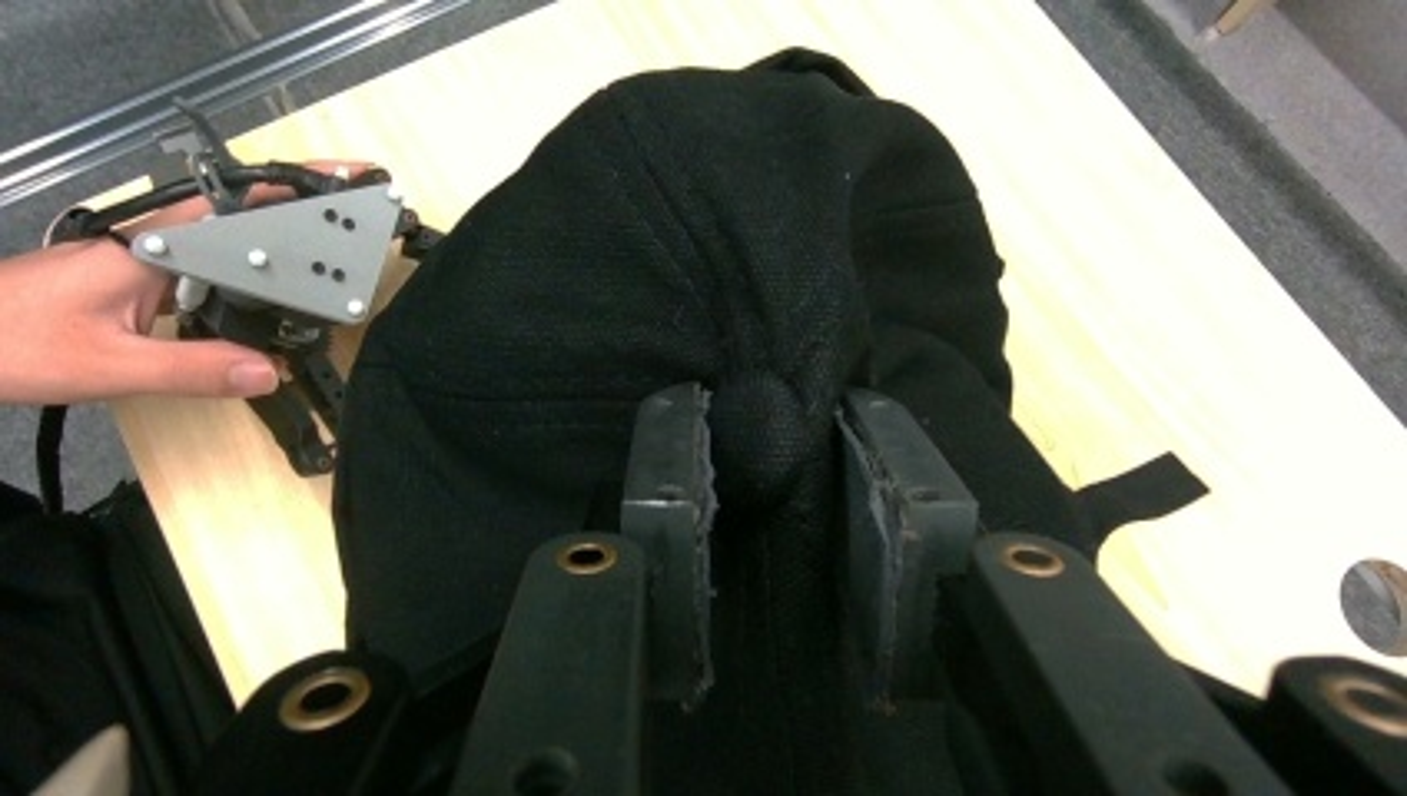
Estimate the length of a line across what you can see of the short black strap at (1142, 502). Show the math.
Actual size: about 2.8 cm
Edges: (1129, 471), (1150, 520)
Size in the image = sqrt((1150 - 1129)^2 + (520 - 471)^2) = 53 px
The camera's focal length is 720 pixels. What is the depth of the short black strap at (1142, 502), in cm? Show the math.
Depth = focal length * actual size / size in the image = 720 * 2.8 / 53 = 38.0 cm
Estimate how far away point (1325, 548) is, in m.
0.385
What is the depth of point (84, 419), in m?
0.985
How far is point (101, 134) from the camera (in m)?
1.094
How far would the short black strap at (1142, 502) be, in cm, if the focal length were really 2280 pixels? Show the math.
Depth = focal length * actual size / size in the image = 2280 * 2.8 / 53 = 120.5 cm
